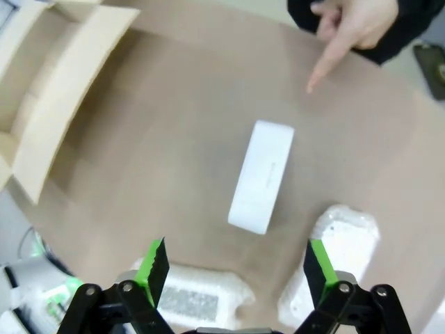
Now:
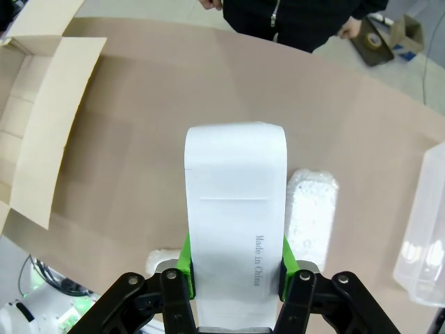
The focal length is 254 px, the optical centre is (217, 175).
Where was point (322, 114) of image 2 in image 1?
[380, 140]
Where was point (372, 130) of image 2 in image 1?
[434, 173]
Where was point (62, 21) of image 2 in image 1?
out of view
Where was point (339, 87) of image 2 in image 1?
[405, 110]
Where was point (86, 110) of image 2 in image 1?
[112, 87]
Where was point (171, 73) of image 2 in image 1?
[208, 59]
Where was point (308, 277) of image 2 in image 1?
on the gripper
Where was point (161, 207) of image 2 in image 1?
[163, 210]
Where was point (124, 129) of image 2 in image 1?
[144, 113]
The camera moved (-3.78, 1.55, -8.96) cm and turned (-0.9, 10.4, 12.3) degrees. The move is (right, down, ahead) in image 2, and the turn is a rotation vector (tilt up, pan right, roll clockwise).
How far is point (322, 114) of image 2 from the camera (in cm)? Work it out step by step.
Match in image 1: (380, 140)
Lens distortion: too large to triangulate
Depth ≈ 43.3 cm
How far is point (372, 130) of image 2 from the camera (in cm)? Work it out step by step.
Match in image 1: (434, 173)
Lens distortion: too large to triangulate
Depth ≈ 41.4 cm
